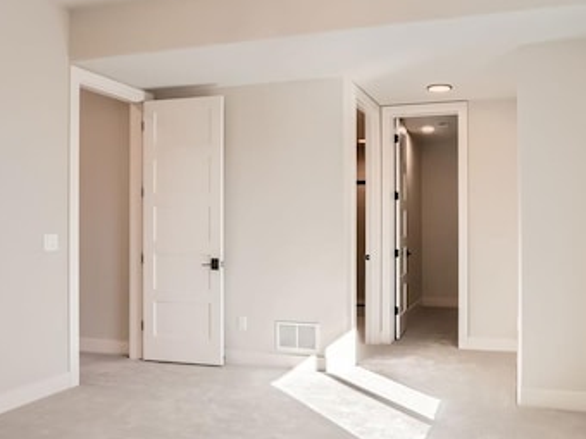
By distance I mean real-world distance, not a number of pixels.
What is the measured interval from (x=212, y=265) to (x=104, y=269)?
1.27 metres

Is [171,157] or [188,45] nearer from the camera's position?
[188,45]

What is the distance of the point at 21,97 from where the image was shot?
3.86 m

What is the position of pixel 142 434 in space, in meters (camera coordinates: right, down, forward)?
(-0.85, 1.24, 3.14)

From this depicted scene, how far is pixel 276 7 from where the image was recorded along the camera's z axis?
3.46 meters

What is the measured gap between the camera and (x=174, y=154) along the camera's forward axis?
4.81m

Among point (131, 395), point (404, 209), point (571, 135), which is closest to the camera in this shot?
point (571, 135)

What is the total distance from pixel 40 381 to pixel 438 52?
3.66 m

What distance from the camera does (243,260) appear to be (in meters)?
4.73

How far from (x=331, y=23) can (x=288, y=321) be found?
245 centimetres

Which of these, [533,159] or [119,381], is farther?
[119,381]

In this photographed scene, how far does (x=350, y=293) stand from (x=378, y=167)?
5.02 feet

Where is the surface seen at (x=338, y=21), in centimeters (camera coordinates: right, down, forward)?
(30, -123, 329)

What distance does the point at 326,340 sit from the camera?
14.5 feet

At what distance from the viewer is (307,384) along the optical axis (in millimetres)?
3989

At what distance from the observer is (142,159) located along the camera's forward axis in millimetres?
4961

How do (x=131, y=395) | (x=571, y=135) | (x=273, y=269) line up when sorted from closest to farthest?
(x=571, y=135)
(x=131, y=395)
(x=273, y=269)

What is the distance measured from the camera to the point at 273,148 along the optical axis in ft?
15.2

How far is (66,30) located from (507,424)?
4125mm

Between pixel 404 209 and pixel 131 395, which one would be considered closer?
pixel 131 395

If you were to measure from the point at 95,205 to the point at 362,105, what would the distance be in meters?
2.74

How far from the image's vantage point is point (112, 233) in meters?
5.24

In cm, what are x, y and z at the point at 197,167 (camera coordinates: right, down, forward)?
(-81, -45, 472)
